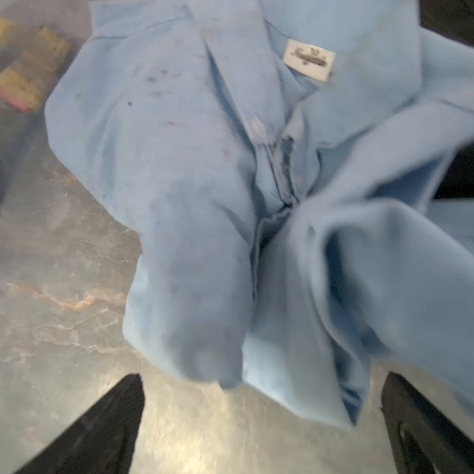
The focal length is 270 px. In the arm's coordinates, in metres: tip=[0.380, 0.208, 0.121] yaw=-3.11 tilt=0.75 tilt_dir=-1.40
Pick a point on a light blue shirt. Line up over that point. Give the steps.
Light blue shirt: pixel (188, 190)
Going straight down, the gripper lands at: (285, 359)
Gap right in the picture ~ -0.040 m
Gap up in the picture ~ 0.080 m
Picture right, in the arm's axes = (cos(yaw), sin(yaw)) = (cos(-3.11), sin(-3.11)) = (-1.000, -0.032)
Picture up, in the arm's axes = (-sin(yaw), cos(yaw)) = (0.032, -1.000)
Move = gap right * picture right + gap up * picture up = -0.040 * (-1.000, -0.032) + 0.080 * (0.032, -1.000) = (0.043, -0.079) m
Goal = tip + move = (0.380, 0.208) + (0.043, -0.079) = (0.423, 0.129) m
Length of the move = sqrt(0.043**2 + (-0.079)**2) = 0.090 m
Lined up already (within 0.02 m)? 0.090 >= 0.02, so no
